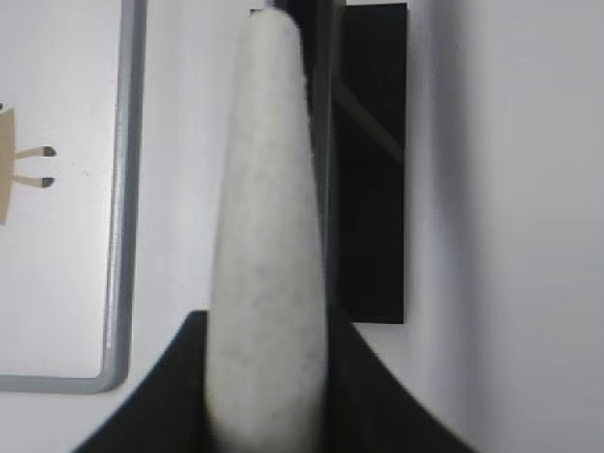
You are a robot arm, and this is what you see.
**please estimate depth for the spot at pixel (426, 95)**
It's 31.7 cm away.

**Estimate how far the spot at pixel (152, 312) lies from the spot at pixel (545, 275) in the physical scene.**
Just about 18.7 cm.

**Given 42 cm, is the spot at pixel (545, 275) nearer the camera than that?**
yes

